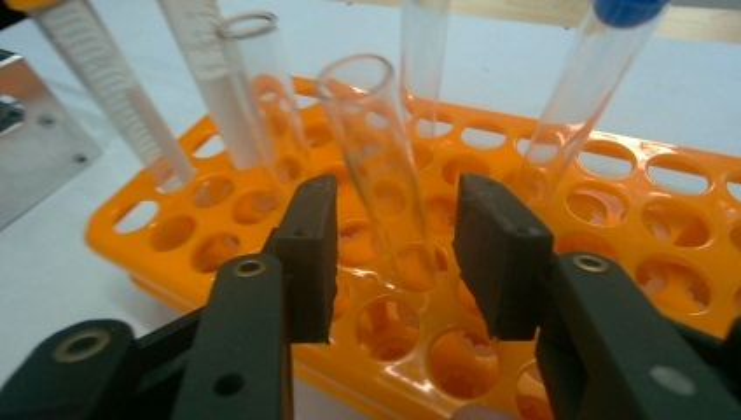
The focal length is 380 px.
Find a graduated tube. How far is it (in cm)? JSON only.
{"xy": [619, 23], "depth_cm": 7.7}
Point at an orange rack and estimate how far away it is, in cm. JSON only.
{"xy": [644, 209], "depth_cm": 12.3}
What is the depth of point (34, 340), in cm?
17.7
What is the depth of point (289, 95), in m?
0.11
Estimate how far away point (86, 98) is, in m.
0.32
